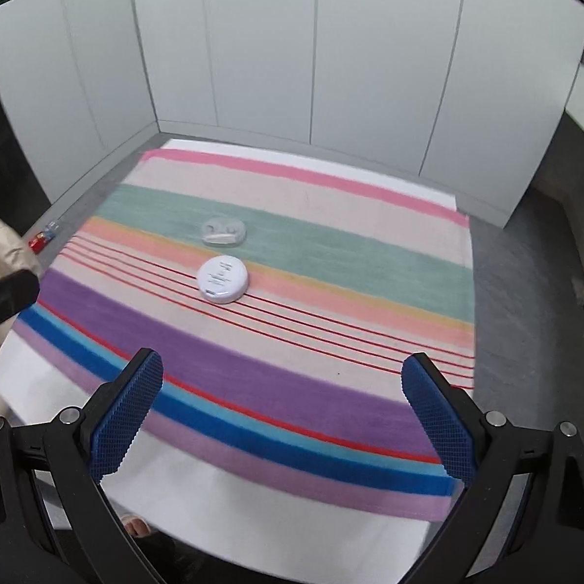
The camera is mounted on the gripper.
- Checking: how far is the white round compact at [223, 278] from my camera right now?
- 321 millimetres.
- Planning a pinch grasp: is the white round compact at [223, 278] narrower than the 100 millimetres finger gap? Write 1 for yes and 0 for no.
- 1
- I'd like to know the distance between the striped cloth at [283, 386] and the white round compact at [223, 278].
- 130 millimetres.
